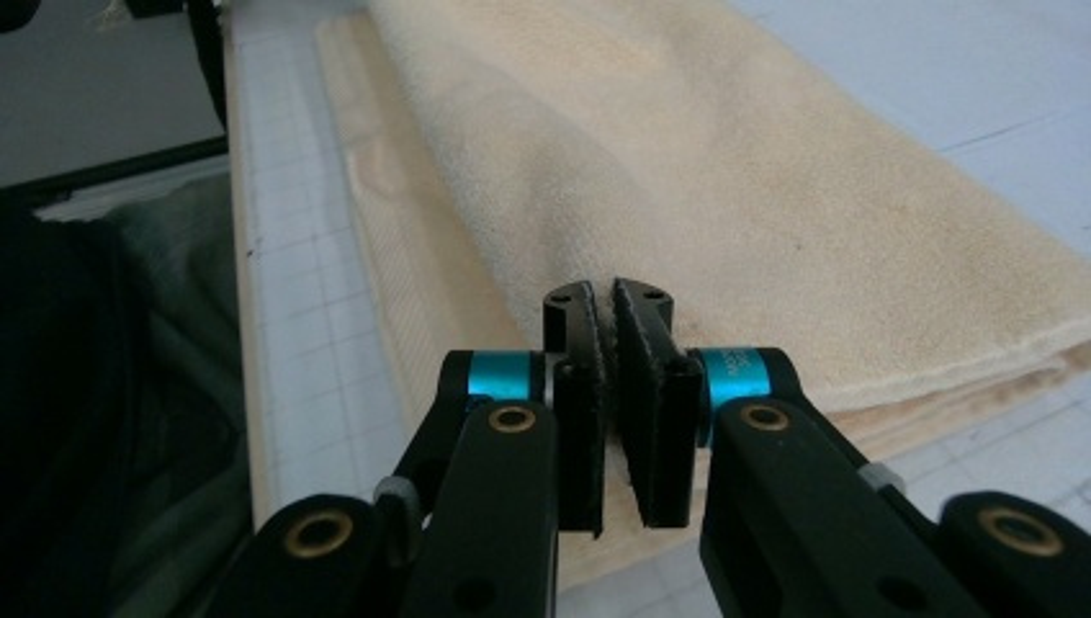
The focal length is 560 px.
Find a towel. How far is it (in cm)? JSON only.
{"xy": [667, 109], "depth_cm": 24.7}
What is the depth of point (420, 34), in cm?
24.8
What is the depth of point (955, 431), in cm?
16.9
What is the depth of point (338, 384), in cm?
19.1
